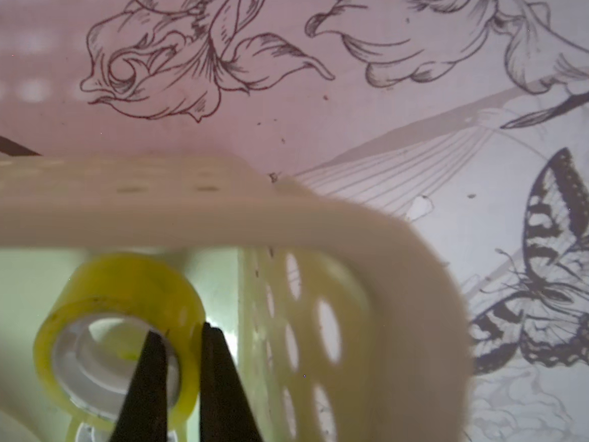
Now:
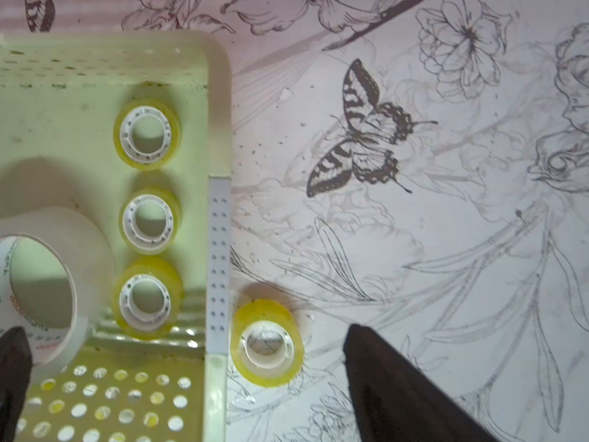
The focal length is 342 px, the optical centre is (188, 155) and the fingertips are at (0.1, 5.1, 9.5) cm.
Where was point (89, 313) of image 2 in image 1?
out of view
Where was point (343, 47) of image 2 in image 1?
[543, 124]
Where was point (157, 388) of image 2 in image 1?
out of view
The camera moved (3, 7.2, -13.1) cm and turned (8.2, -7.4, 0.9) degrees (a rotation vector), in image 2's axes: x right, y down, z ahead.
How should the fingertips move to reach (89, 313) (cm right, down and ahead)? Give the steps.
In image 1: out of view, so can't triangulate
Depth by eye ≈ 21.9 cm
Right of the camera ≈ -6.3 cm
Down from the camera ≈ 9.5 cm
From the fingertips = (right, down, depth) - fingertips = (-6.3, 9.5, 21.9) - (0.1, 5.1, 9.5) = (-6.4, 4.4, 12.4) cm
Would the fingertips close on that exact spot? no
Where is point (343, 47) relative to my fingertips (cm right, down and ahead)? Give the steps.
In image 1: (543, 124)
Lens distortion: small
Corrected for the turn = (543, 124) rotated by (-8.2, 7.4, -0.9) degrees = (647, 165)
Shift in x = 647 - 343 = 304 px
Pixels from centre = 647 - 188 = 459 px
Depth = (focal length * move right - pixels from centre * move ahead) / shift = (342 * 3 - 459 * (-13.1)) / 304 = (1026 - (-6012.9)) / 304 = 7038.9 / 304 = 23.2 cm
Right of the camera ≈ 10.6 cm
Down from the camera ≈ -6.8 cm
From the fingertips = (right, down, depth) - fingertips = (10.6, -6.8, 23.2) - (0.1, 5.1, 9.5) = (10.5, -11.9, 13.7) cm
Would the fingertips close on that exact spot? no
